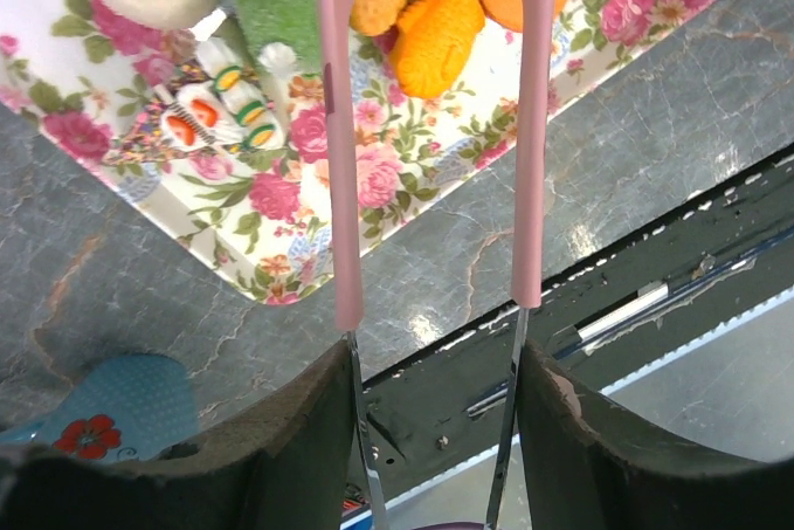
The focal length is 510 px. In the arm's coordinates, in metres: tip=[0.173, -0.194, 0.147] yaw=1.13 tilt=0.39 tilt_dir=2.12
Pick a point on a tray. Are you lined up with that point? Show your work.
Tray: at (60, 57)
Where the gripper would land: (379, 183)
Offset right in the picture ≈ -0.124 m
Offset up in the picture ≈ 0.065 m
Picture right, in the arm's axes = (cos(yaw), sin(yaw)) = (cos(1.13), sin(1.13)) = (0.427, 0.904)
Picture up, in the arm's axes = (-sin(yaw), cos(yaw)) = (-0.904, 0.427)
Move = offset right * picture right + offset up * picture up = -0.124 * (0.427, 0.904) + 0.065 * (-0.904, 0.427) = (-0.112, -0.084) m
Goal = tip + move = (0.173, -0.194) + (-0.112, -0.084) = (0.061, -0.278) m
Distance to move = sqrt((-0.112)^2 + (-0.084)^2) = 0.140 m
Lined up (within 0.02 m)? 0.140 >= 0.02, so no
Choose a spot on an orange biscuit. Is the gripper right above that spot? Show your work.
Orange biscuit: at (432, 70)
Where the gripper would land: (379, 183)
Offset right in the picture ≈ 0.024 m
Offset up in the picture ≈ 0.057 m
Picture right, in the arm's axes = (cos(yaw), sin(yaw)) = (cos(1.13), sin(1.13)) = (0.427, 0.904)
Picture up, in the arm's axes = (-sin(yaw), cos(yaw)) = (-0.904, 0.427)
Move = offset right * picture right + offset up * picture up = 0.024 * (0.427, 0.904) + 0.057 * (-0.904, 0.427) = (-0.041, 0.046) m
Goal = tip + move = (0.173, -0.194) + (-0.041, 0.046) = (0.132, -0.148) m
Distance to move = sqrt((-0.041)^2 + 0.046^2) = 0.062 m
Lined up (within 0.02 m)? 0.062 >= 0.02, so no
